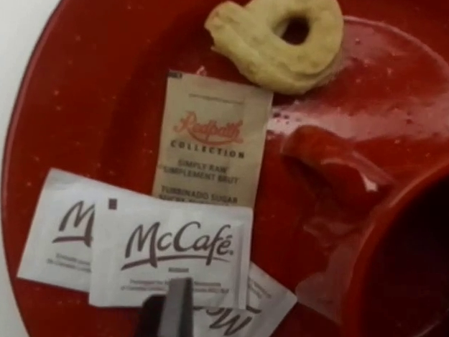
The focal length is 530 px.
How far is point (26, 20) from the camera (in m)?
0.204
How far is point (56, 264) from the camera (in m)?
0.197
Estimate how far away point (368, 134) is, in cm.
22.0
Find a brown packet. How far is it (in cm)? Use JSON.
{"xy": [218, 111], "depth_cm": 20.9}
